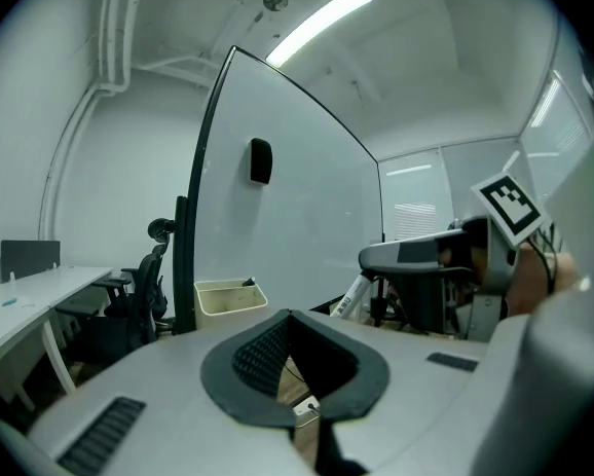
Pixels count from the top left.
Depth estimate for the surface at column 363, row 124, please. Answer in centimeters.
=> Approximately 244.6 centimeters.
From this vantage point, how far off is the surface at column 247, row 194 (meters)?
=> The camera is 0.349 meters from the surface at column 247, row 194.
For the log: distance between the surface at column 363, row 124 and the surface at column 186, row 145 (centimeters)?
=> I'd say 303.2 centimeters.
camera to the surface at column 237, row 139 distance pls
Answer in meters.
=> I'd say 0.325 meters.
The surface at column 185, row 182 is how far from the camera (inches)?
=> Depth: 66.0 inches.
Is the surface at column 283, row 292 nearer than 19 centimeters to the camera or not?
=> nope
